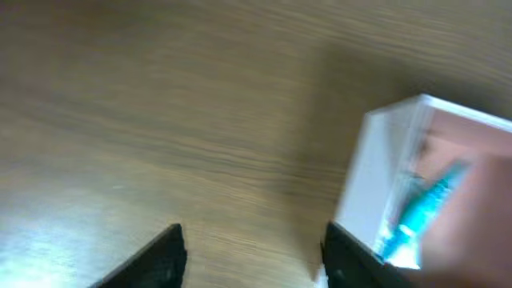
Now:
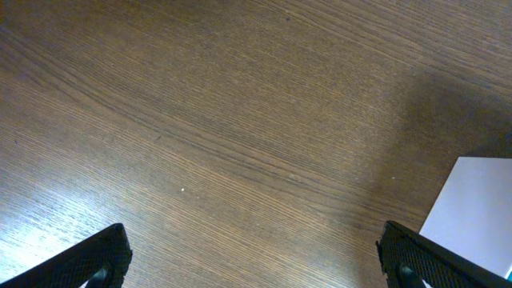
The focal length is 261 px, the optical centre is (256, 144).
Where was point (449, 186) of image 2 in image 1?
[365, 143]
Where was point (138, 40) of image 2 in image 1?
[54, 47]
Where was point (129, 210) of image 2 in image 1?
[69, 216]
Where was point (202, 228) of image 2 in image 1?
[145, 221]
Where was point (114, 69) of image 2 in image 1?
[34, 79]
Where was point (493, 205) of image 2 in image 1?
[389, 148]
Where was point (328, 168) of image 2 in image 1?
[256, 144]
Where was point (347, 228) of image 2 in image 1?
[282, 197]
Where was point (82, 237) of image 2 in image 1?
[21, 253]
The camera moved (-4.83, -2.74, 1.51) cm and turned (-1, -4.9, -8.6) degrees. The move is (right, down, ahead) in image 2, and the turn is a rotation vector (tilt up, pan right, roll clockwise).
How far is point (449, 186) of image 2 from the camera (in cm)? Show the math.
Match in image 1: (365, 143)
Lens distortion: small
Corrected for the turn = (365, 143) rotated by (1, 4.9, 8.6) degrees = (391, 157)
Disparity in x = 391 − 449 = -58 px
Pixels from centre = 391 − 256 = 135 px
Depth = (focal length × move right − pixels from centre × move ahead) / disparity = (261 × (-4.83) − 135 × 1.51) / (-58) = (-1260.63 − 203.85) / (-58) = -1464.48 / (-58) = 25.2 cm
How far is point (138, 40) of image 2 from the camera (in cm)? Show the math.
Match in image 1: (54, 47)
Lens distortion: small
Corrected for the turn = (54, 47) rotated by (1, 4.9, 8.6) degrees = (102, 21)
Disparity in x = 102 − 138 = -36 px
Pixels from centre = 102 − 256 = -154 px
Depth = (focal length × move right − pixels from centre × move ahead) / disparity = (261 × (-4.83) − (-154) × 1.51) / (-36) = (-1260.63 − (-232.54)) / (-36) = -1028.09 / (-36) = 28.6 cm
